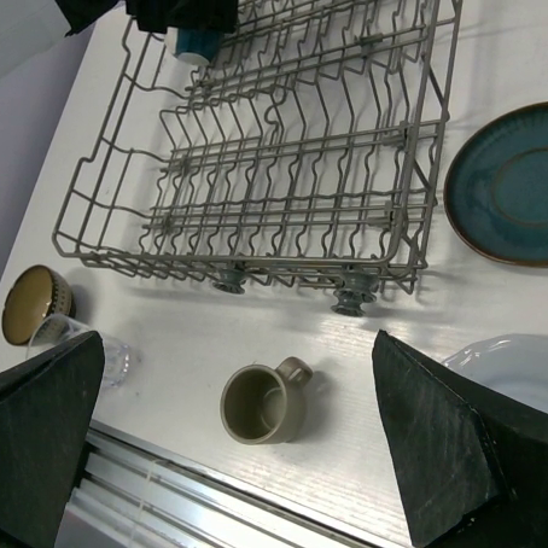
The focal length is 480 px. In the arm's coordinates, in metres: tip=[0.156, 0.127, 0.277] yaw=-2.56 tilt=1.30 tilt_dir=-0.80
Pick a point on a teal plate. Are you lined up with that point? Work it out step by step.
Teal plate: pixel (540, 181)
Where the gripper would land if lowered vertically: (446, 419)
Gap right in the picture ≈ 0.096 m
Gap up in the picture ≈ 0.177 m
Picture right, in the arm's axes = (cos(yaw), sin(yaw)) = (cos(-2.56), sin(-2.56)) = (-0.836, -0.549)
Picture up, in the arm's axes = (-sin(yaw), cos(yaw)) = (0.549, -0.836)
Move = gap right * picture right + gap up * picture up = 0.096 * (-0.836, -0.549) + 0.177 * (0.549, -0.836) = (0.017, -0.201) m
Goal = tip + move = (0.156, 0.127) + (0.017, -0.201) = (0.173, -0.074) m
Length of the move = sqrt(0.017^2 + (-0.201)^2) = 0.202 m
Lined up (within 0.02 m)? 0.202 >= 0.02, so no
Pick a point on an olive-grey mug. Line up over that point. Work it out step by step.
Olive-grey mug: pixel (263, 403)
Where the gripper would land if lowered vertically: (446, 419)
Gap right in the picture ≈ -0.160 m
Gap up in the picture ≈ 0.022 m
Picture right, in the arm's axes = (cos(yaw), sin(yaw)) = (cos(-2.56), sin(-2.56)) = (-0.836, -0.549)
Picture up, in the arm's axes = (-sin(yaw), cos(yaw)) = (0.549, -0.836)
Move = gap right * picture right + gap up * picture up = -0.160 * (-0.836, -0.549) + 0.022 * (0.549, -0.836) = (0.146, 0.069) m
Goal = tip + move = (0.156, 0.127) + (0.146, 0.069) = (0.302, 0.196) m
Length of the move = sqrt(0.146^2 + 0.069^2) = 0.161 m
Lined up before the move (within 0.02 m)? 0.161 >= 0.02, so no
